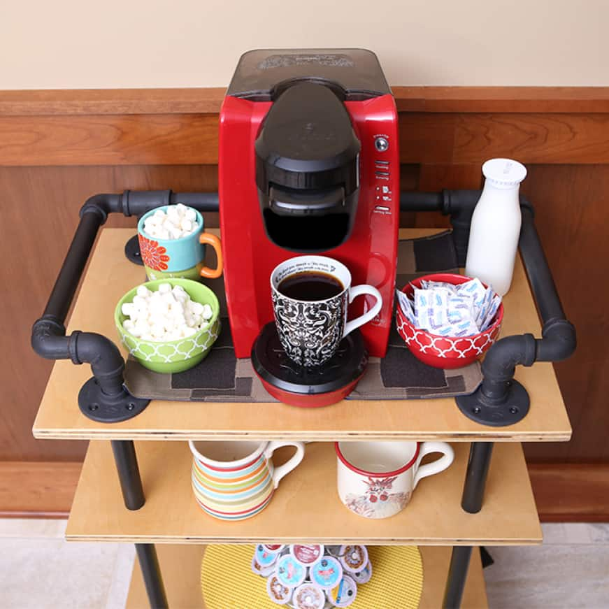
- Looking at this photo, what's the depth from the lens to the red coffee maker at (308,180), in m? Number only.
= 1.22
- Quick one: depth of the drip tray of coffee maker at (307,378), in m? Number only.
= 1.39
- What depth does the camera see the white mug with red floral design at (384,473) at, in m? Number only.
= 1.48
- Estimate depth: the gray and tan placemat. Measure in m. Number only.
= 1.43
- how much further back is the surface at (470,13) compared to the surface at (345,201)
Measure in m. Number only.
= 0.34
